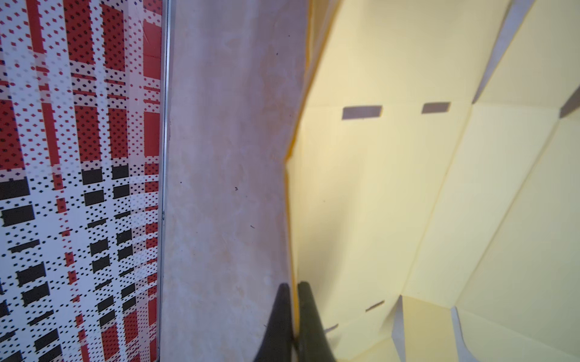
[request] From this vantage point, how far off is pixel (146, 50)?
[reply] From where the picture was taken, pixel (146, 50) is about 12 inches away.
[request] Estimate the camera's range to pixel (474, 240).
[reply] The distance from the camera to pixel (474, 240) is 6 inches.
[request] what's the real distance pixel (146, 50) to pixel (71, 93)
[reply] Measured in 3D, the distance from pixel (146, 50) to pixel (71, 93) is 4 inches.
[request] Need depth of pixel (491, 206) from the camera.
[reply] The depth at pixel (491, 206) is 6 inches.
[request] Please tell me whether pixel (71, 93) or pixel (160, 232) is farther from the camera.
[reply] Checking pixel (71, 93) against pixel (160, 232), the farther from the camera turns out to be pixel (160, 232).
